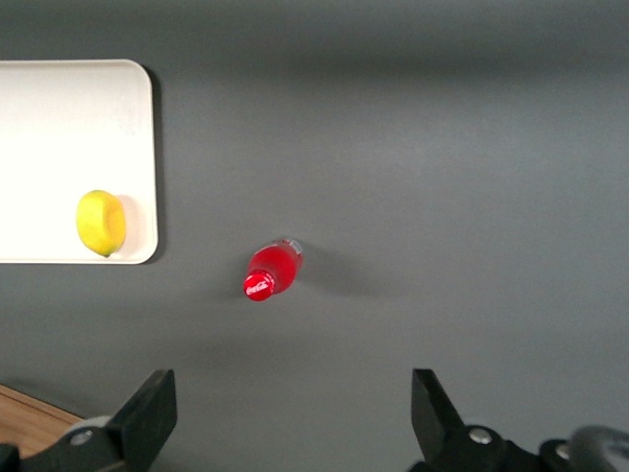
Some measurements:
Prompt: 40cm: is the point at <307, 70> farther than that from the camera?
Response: Yes.

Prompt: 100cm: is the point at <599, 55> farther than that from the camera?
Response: No.

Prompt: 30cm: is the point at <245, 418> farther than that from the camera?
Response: Yes.

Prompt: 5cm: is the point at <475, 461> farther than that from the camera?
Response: Yes.

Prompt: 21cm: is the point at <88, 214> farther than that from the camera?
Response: Yes.

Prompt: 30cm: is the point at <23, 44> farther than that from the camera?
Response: Yes.

